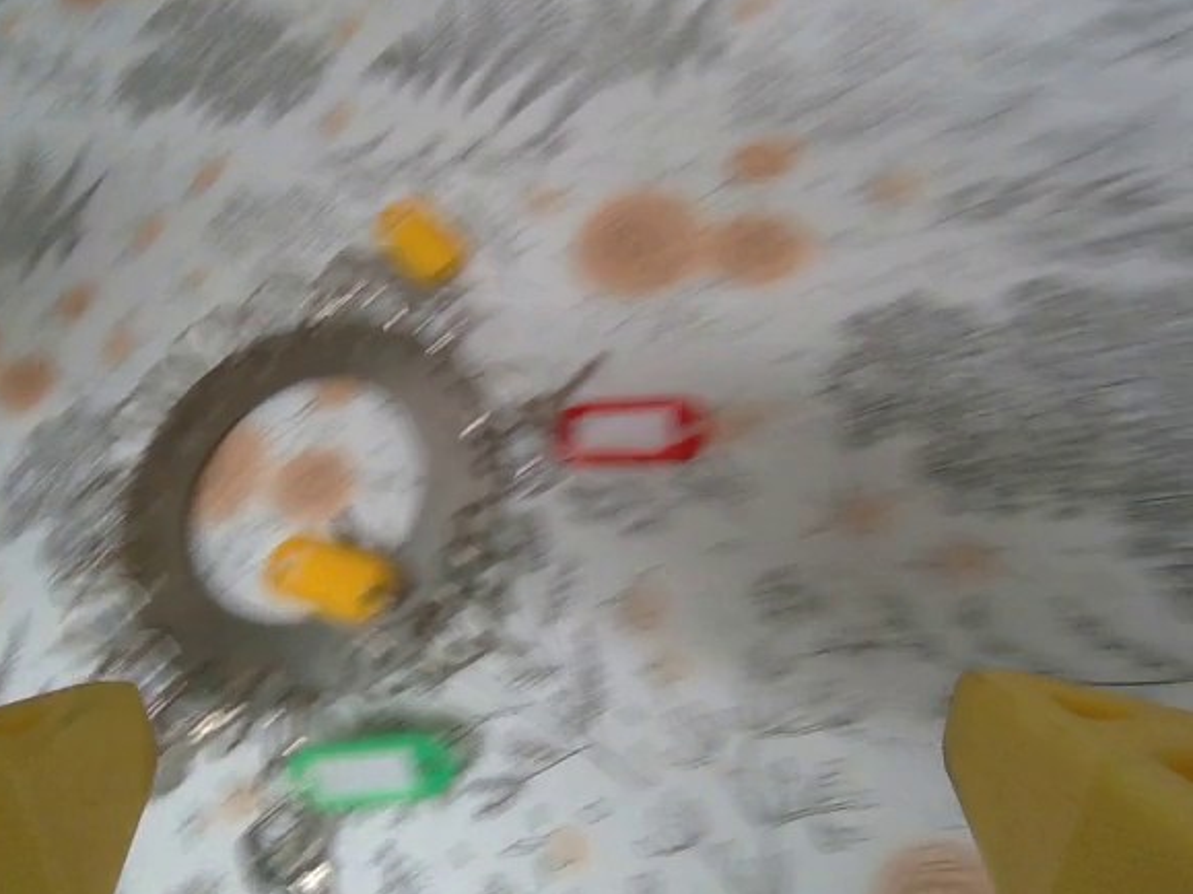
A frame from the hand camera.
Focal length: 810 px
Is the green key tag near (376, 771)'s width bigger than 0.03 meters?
No
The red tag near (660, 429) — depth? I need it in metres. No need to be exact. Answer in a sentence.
The red tag near (660, 429) is at a depth of 0.26 meters.
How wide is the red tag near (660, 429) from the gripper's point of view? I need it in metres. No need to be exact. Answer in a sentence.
The red tag near (660, 429) is roughly 0.02 meters across.
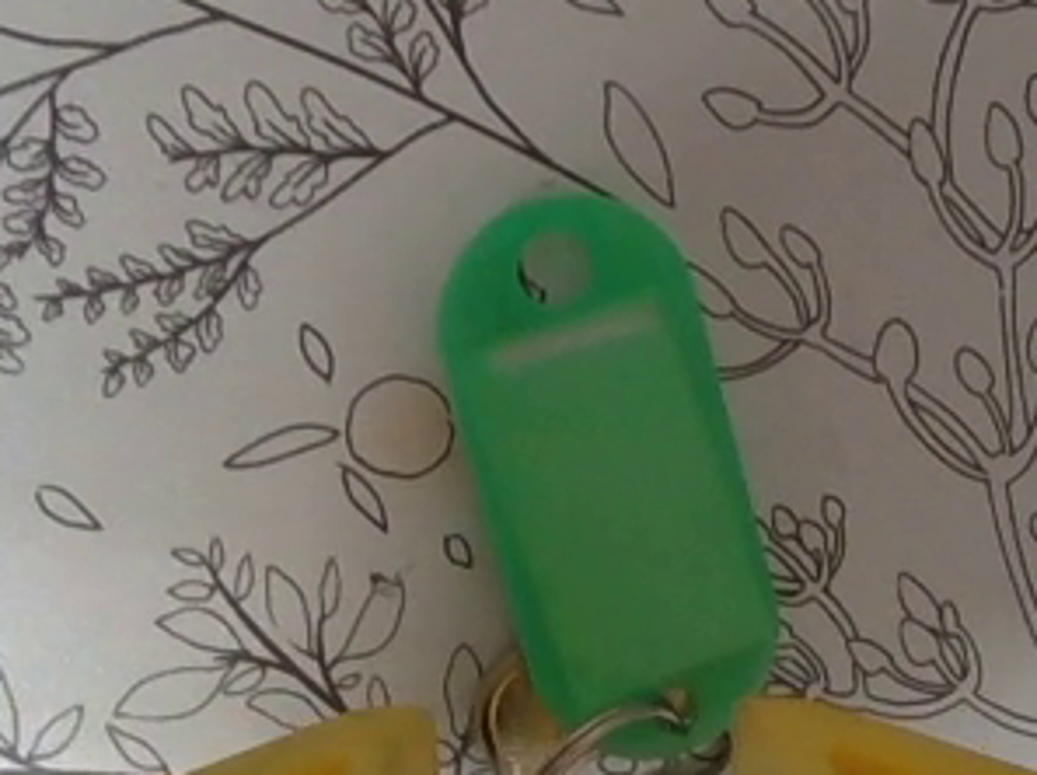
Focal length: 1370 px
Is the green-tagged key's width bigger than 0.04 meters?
No
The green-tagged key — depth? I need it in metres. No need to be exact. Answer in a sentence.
The green-tagged key is at a depth of 0.11 meters.
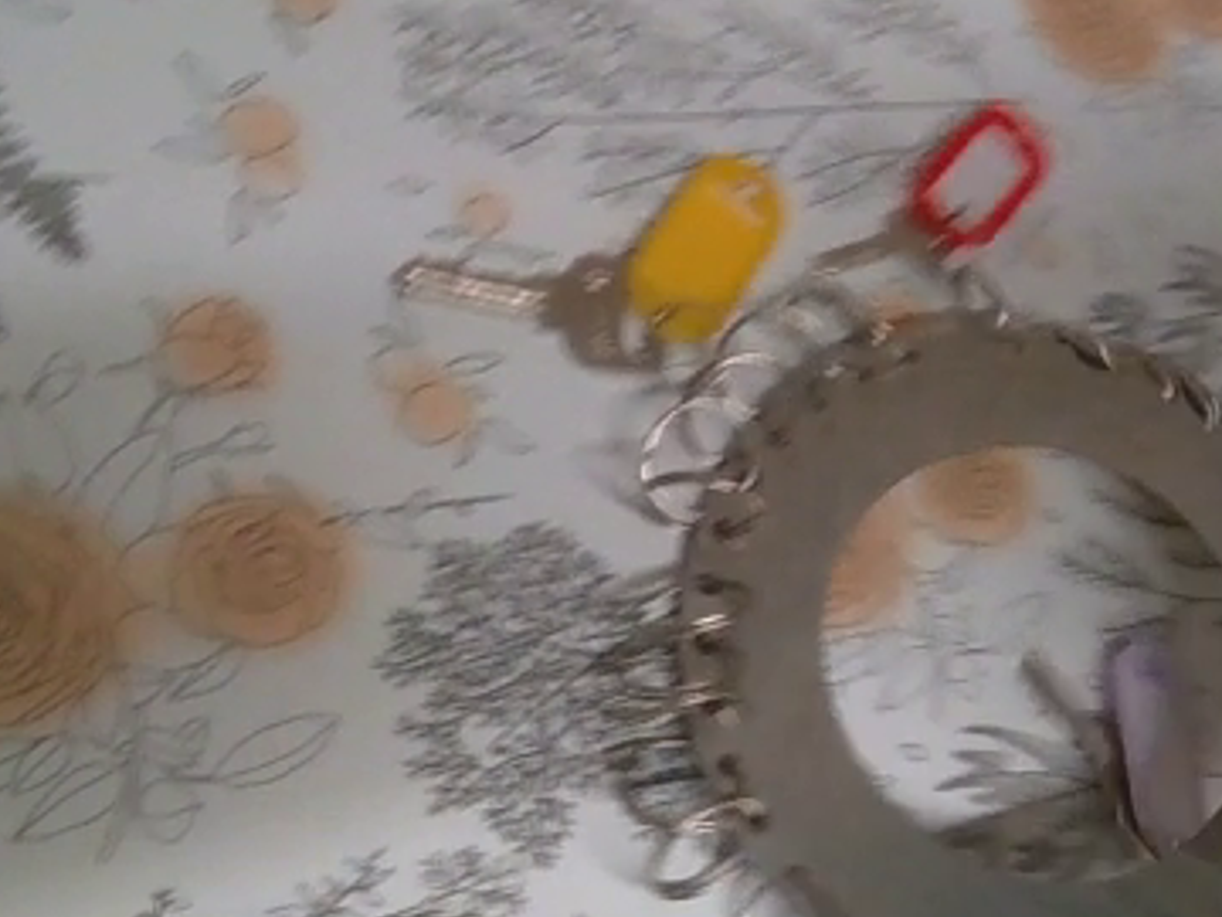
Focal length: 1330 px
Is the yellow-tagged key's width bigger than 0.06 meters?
No
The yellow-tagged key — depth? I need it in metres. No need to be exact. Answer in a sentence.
The yellow-tagged key is at a depth of 0.27 meters.
